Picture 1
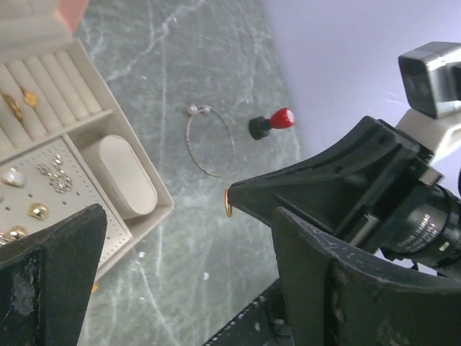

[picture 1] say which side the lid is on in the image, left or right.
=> left
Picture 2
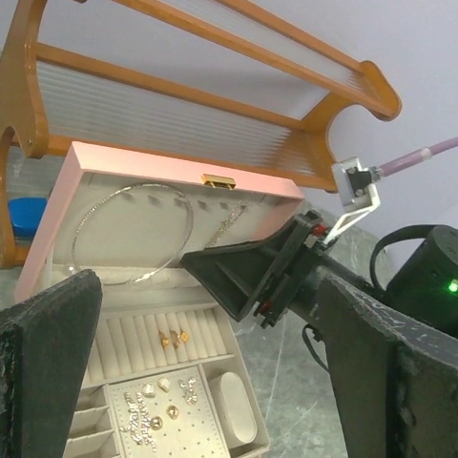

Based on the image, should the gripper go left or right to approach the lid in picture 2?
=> left
